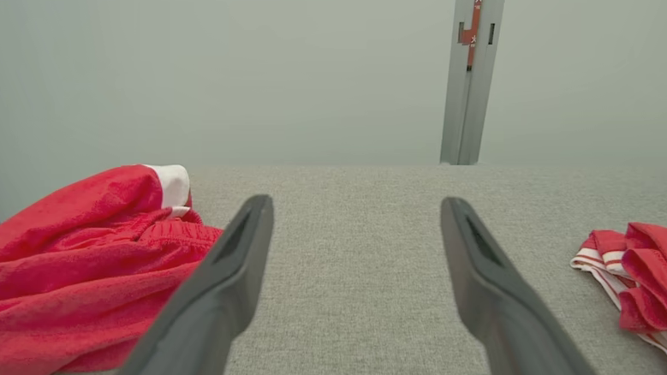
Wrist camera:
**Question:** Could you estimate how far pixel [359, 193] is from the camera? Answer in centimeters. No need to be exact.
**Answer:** 43 cm

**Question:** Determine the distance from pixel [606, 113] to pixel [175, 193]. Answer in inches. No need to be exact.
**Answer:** 31 in

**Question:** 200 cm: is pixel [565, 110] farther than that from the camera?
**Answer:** no

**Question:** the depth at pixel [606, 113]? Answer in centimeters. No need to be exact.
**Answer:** 76 cm

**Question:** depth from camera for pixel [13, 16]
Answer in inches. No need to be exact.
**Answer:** 28 in

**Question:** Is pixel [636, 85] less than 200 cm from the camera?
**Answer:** yes

